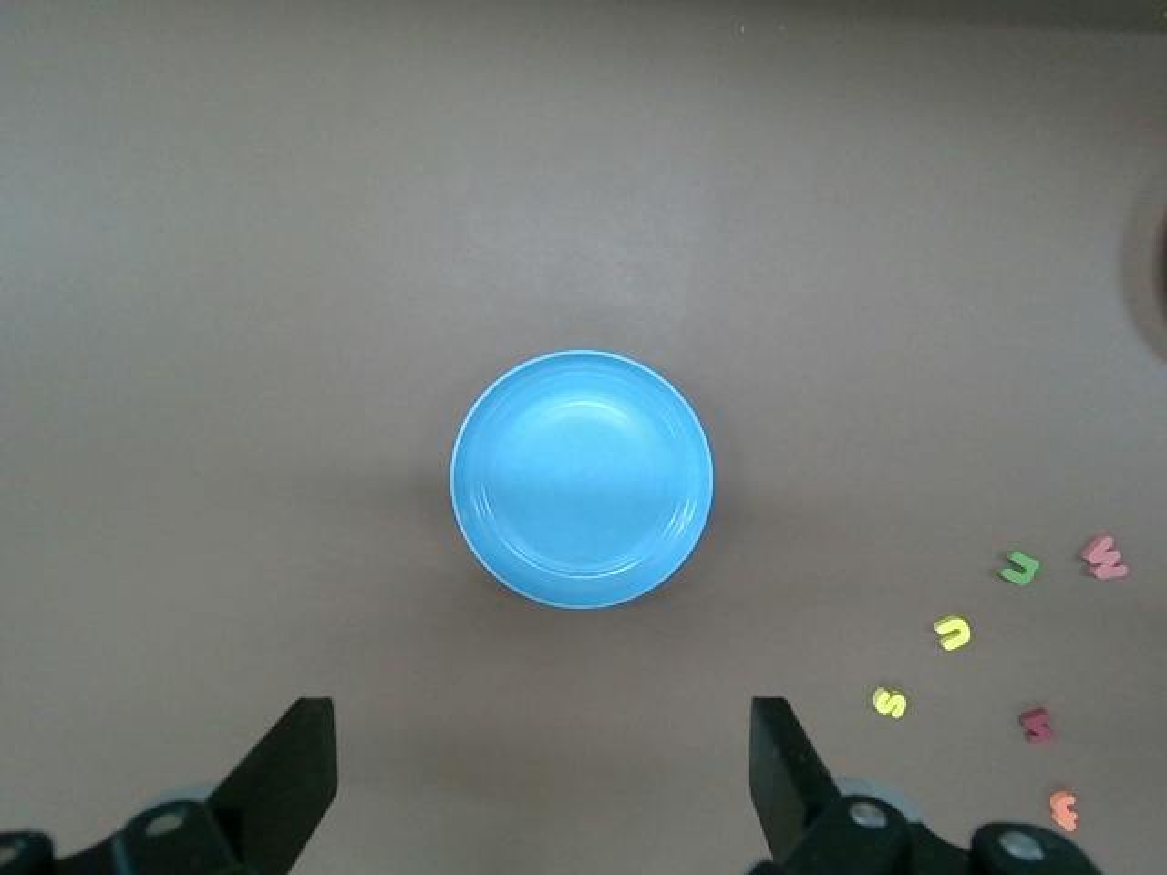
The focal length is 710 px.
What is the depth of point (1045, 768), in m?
0.585
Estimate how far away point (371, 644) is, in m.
0.574
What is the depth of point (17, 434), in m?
0.554
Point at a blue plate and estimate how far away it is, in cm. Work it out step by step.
Position in the image: (580, 469)
Edge pixels: (451, 479), (712, 479)
Size in the image = 712 - 451 = 261 px
Real size ≈ 19.6 cm
Distance = focal length · real size / size in the image = 710 · 19.6 / 261 = 53.3 cm
